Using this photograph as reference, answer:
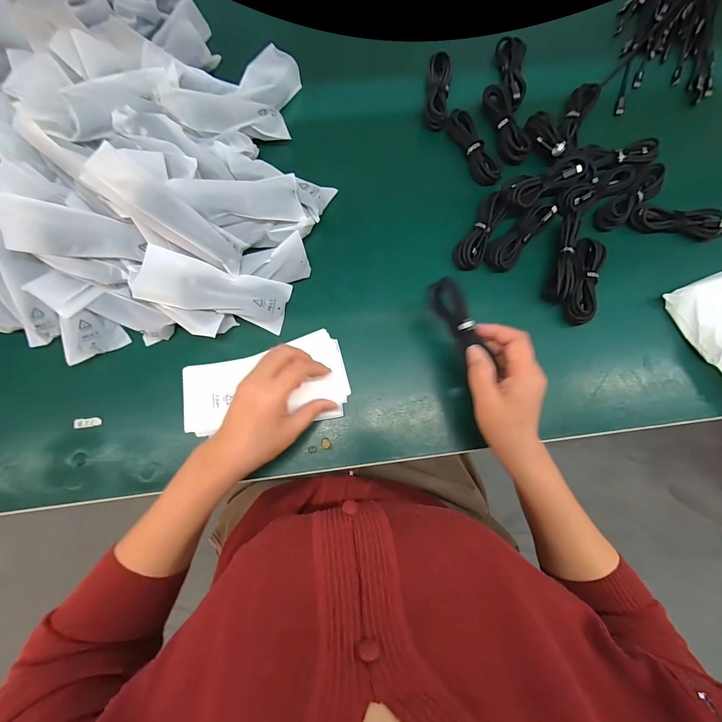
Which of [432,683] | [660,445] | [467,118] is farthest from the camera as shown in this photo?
[660,445]

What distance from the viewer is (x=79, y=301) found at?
0.369 m

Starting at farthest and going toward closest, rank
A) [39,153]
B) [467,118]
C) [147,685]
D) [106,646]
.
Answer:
[467,118], [39,153], [106,646], [147,685]

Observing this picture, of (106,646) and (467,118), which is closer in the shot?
(106,646)

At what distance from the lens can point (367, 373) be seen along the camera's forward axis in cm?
38.9

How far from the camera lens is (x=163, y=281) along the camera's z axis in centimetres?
35.2

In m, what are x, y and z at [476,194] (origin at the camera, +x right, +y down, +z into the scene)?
(0.154, -0.221, 0.437)

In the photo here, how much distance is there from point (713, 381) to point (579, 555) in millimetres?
274

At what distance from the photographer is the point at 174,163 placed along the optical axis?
35.2 centimetres

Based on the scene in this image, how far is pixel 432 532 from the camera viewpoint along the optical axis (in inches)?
9.32

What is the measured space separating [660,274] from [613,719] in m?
0.459

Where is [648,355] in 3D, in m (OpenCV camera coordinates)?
(0.344, -0.007, 0.392)

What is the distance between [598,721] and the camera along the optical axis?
154 millimetres

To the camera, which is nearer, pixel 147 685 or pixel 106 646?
pixel 147 685

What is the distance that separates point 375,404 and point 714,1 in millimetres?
754

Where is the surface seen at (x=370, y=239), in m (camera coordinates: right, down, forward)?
(0.012, -0.158, 0.428)

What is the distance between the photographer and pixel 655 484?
3.711ft

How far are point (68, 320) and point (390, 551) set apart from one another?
41.0 cm

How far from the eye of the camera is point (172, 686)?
17.7 centimetres

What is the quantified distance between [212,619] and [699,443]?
1464mm

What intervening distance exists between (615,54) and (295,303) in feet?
1.943

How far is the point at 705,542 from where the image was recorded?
117.9 cm

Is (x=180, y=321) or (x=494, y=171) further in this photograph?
(x=494, y=171)
